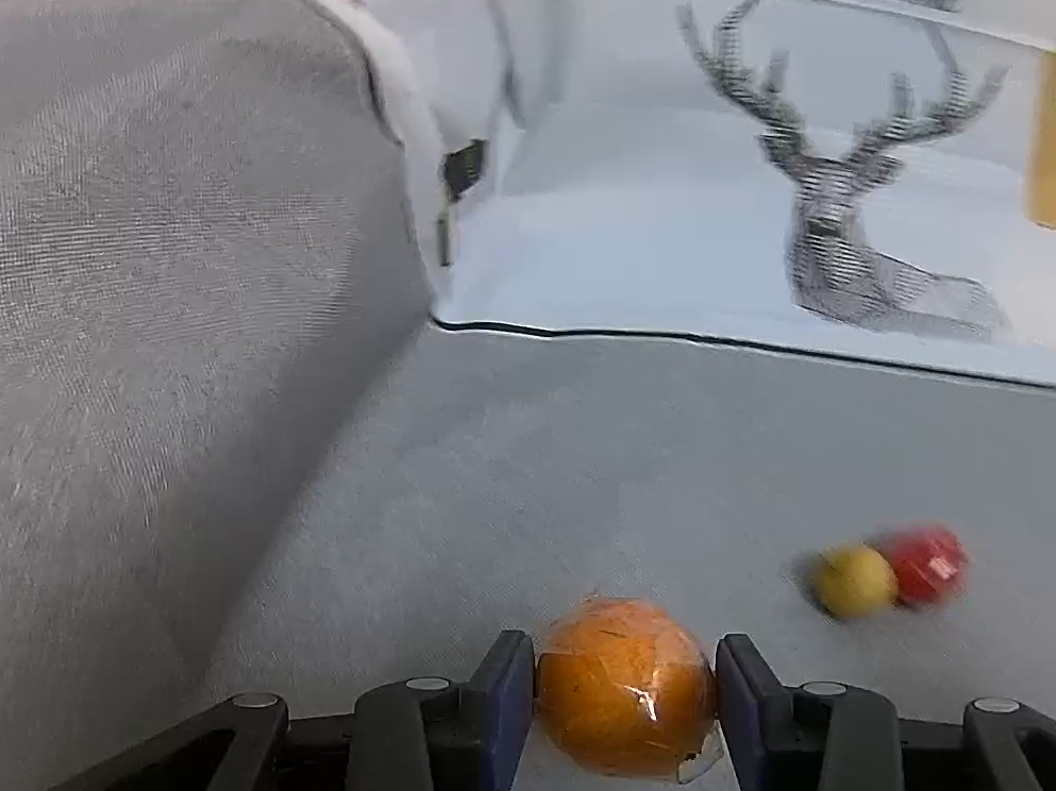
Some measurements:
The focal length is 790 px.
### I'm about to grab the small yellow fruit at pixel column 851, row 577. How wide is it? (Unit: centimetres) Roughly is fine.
3 centimetres.

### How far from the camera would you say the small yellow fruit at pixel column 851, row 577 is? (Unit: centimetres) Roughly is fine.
27 centimetres.

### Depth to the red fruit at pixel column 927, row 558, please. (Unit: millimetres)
272 millimetres.

